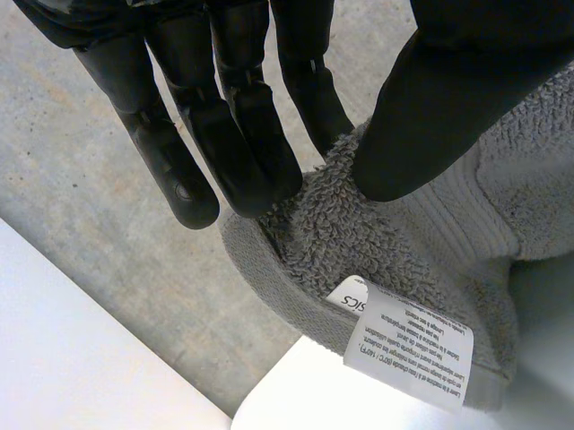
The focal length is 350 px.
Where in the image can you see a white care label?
[409, 355]

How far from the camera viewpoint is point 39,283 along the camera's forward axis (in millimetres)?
533

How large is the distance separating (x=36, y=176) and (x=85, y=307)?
9.53 inches

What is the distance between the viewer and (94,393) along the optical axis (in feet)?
1.454

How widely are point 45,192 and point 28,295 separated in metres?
0.193

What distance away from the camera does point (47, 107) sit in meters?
0.595

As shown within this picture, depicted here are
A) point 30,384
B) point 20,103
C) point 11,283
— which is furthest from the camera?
point 20,103

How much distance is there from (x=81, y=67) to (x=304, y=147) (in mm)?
405

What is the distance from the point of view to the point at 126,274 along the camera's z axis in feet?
2.009

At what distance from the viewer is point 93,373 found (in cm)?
46.9

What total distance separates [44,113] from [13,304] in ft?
1.069

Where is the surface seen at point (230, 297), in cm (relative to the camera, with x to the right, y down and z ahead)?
(-10.2, 14.1, 62.2)

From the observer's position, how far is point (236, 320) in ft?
2.048

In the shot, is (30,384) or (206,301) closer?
(30,384)

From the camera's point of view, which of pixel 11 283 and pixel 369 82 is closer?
pixel 11 283

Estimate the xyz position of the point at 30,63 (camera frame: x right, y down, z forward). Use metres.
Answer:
(-0.436, -0.263, 0.591)

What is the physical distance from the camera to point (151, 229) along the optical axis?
0.611 meters

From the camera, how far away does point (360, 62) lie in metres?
0.616
